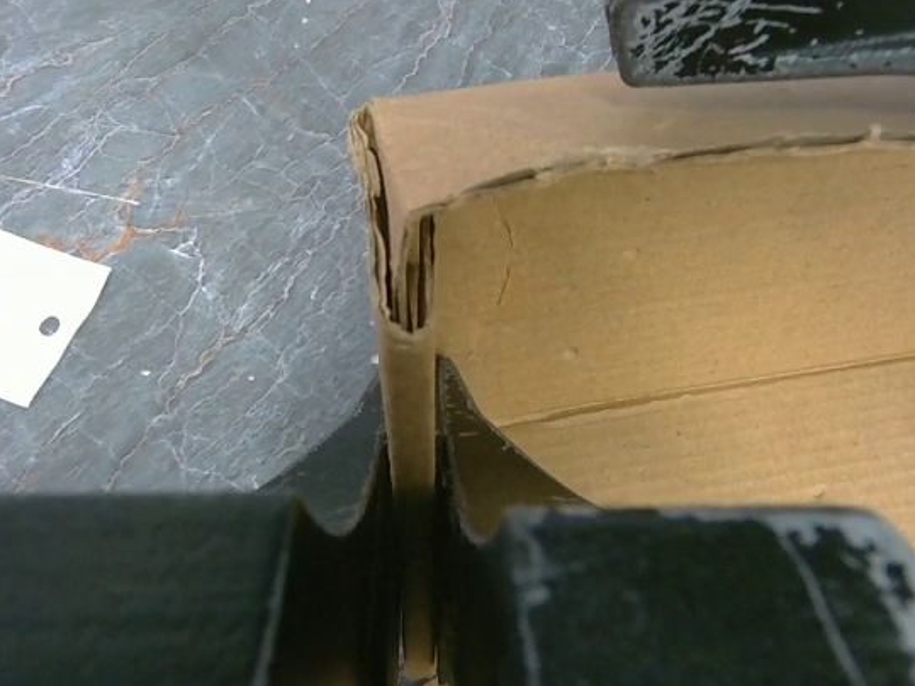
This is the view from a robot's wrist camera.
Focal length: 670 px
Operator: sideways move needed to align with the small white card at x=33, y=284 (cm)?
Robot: left: 11.3
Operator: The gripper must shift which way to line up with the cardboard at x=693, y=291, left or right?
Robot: right
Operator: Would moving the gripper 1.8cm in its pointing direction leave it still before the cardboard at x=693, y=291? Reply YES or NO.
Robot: YES
